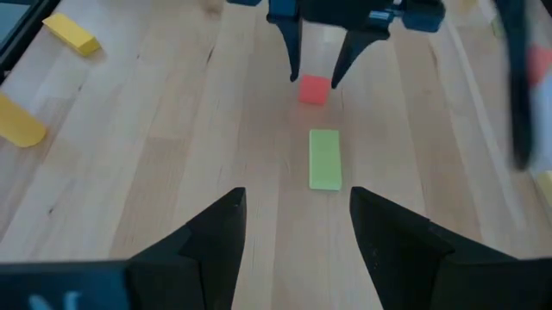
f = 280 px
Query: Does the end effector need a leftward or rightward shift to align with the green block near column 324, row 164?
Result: Right.
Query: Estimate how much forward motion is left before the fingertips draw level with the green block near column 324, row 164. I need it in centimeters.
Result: 16.3 centimeters.
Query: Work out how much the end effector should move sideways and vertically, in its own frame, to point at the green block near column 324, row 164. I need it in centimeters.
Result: Right by 3.7 centimeters, then down by 5.2 centimeters.
